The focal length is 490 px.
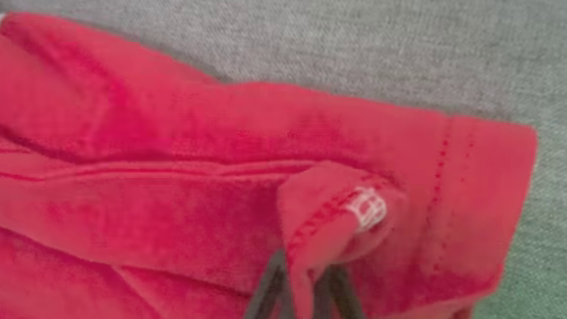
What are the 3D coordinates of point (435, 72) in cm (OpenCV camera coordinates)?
(3.8, -2.2, 12.4)

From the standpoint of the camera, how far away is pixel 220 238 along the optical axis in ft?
0.38

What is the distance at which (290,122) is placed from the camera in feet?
0.38

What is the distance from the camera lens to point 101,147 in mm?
127

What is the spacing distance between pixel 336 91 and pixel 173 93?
0.135ft

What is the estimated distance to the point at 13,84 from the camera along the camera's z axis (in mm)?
131

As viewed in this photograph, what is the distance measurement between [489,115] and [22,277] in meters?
0.13

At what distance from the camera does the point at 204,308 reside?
118 mm

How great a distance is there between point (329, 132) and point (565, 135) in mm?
58

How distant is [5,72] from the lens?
0.431 feet

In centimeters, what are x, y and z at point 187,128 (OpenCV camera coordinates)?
(-2.4, -0.7, 12.2)

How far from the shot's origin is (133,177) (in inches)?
4.70

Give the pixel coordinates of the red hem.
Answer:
[339,207]

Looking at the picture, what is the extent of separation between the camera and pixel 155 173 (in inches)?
4.68

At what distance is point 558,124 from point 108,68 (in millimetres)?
112
